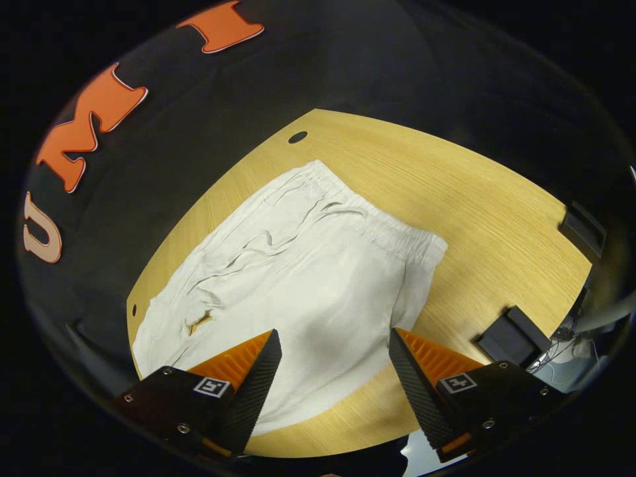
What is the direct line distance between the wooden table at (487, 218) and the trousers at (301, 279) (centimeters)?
About 23.9 centimeters.
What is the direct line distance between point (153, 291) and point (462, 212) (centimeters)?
About 73.7 centimeters.
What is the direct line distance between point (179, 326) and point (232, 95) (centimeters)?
About 61.9 centimeters.
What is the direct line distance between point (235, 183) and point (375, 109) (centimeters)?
About 51.5 centimeters.
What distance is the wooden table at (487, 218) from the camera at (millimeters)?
About 190 millimeters.
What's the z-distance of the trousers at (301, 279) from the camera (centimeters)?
About 24.8 centimeters.
